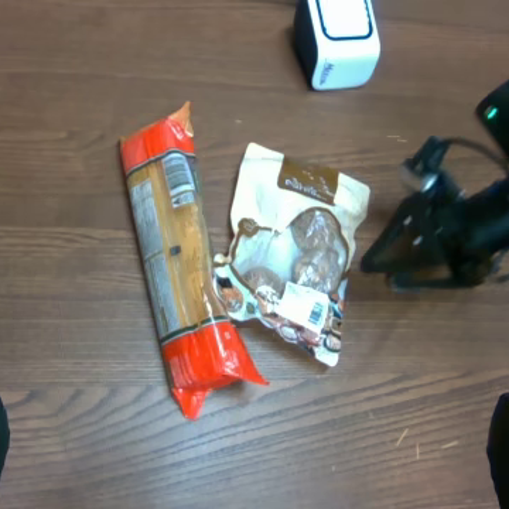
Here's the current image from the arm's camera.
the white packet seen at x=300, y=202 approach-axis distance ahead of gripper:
40.6 cm
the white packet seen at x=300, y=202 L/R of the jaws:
right
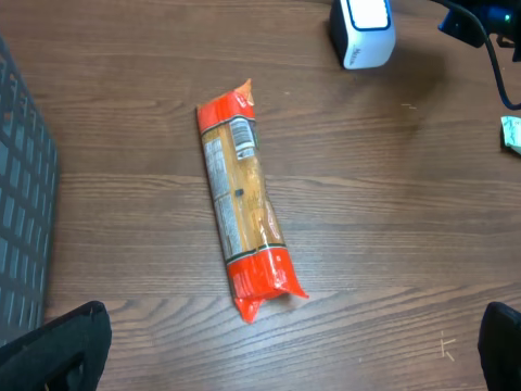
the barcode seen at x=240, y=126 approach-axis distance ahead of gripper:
37.8 cm
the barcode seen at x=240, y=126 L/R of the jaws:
left
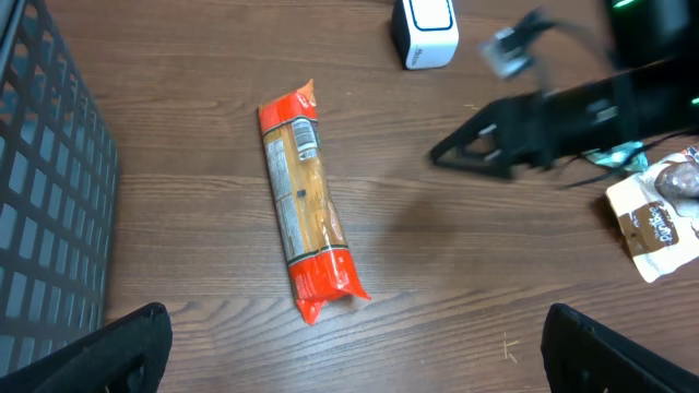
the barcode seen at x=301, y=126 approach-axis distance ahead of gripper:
37.9 cm
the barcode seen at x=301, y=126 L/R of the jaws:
left
